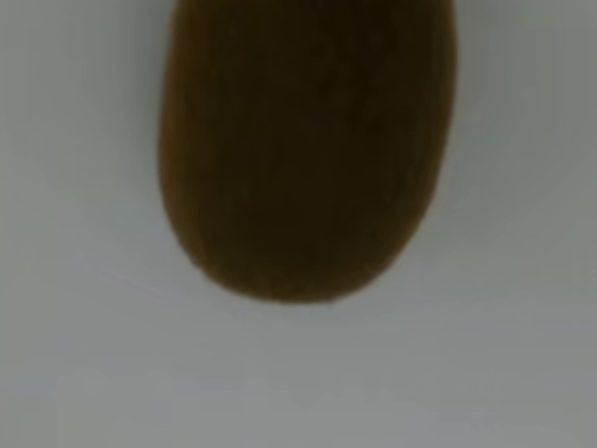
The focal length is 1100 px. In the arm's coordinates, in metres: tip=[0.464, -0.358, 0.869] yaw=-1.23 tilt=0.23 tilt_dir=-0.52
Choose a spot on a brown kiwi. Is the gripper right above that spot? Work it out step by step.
Brown kiwi: at (309, 89)
Where the gripper would land: (207, 165)
Offset right in the picture ~ 0.019 m
Offset up in the picture ~ 0.015 m
Picture right, in the arm's axes = (cos(yaw), sin(yaw)) = (cos(-1.23), sin(-1.23)) = (0.334, -0.942)
Picture up, in the arm's axes = (-sin(yaw), cos(yaw)) = (0.942, 0.334)
Move = offset right * picture right + offset up * picture up = 0.019 * (0.334, -0.942) + 0.015 * (0.942, 0.334) = (0.020, -0.013) m
Goal = tip + move = (0.464, -0.358) + (0.020, -0.013) = (0.484, -0.371) m
Length of the move = sqrt(0.020**2 + (-0.013)**2) = 0.024 m
Lined up (within 0.02 m)? 0.024 >= 0.02, so no
